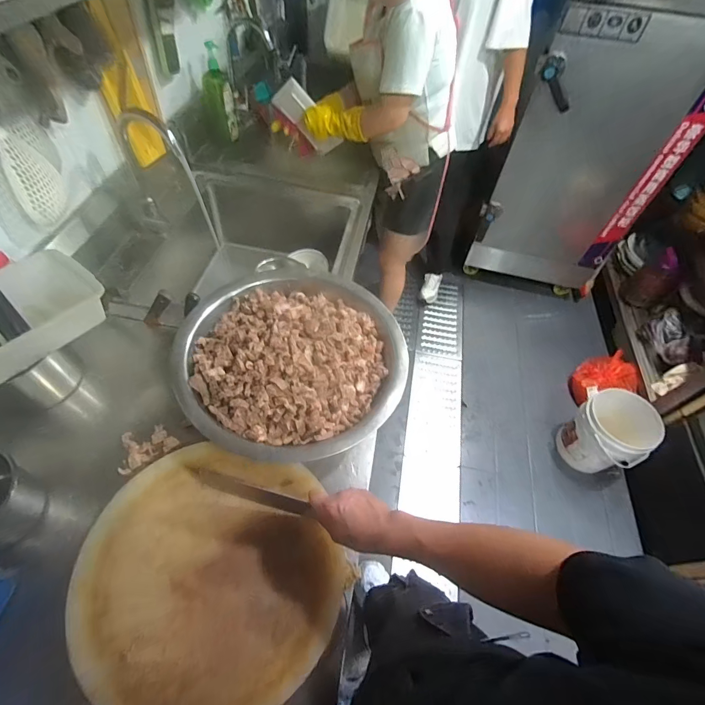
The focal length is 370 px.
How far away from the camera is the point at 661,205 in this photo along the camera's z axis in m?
1.728

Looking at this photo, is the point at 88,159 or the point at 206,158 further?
the point at 206,158

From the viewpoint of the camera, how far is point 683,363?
4.906 ft

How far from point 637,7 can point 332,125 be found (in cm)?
95.5

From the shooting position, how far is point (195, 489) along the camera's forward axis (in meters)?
0.611

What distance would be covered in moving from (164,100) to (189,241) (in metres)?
0.427

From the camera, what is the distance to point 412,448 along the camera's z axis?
5.043 feet

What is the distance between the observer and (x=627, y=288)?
6.098ft

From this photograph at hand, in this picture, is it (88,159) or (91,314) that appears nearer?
(91,314)

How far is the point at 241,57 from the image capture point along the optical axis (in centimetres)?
146.2

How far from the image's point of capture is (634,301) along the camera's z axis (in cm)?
181.3

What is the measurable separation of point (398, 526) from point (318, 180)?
1.265m

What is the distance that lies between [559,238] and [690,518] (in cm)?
129.8

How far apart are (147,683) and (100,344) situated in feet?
2.160

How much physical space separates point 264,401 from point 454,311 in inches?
61.44

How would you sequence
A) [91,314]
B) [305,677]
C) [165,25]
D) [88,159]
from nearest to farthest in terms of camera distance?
[305,677] → [91,314] → [88,159] → [165,25]

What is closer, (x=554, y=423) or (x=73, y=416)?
(x=73, y=416)

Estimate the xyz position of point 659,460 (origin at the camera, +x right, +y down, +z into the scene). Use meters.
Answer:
(1.079, 0.387, 1.304)

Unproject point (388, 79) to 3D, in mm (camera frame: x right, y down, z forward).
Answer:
(97, -746, 1080)

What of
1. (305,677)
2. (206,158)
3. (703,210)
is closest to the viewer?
(305,677)

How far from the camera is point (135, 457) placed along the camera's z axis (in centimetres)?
66.2

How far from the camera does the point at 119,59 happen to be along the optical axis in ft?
2.919

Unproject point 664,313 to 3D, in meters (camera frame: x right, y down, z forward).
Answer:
(1.330, -0.153, 1.630)
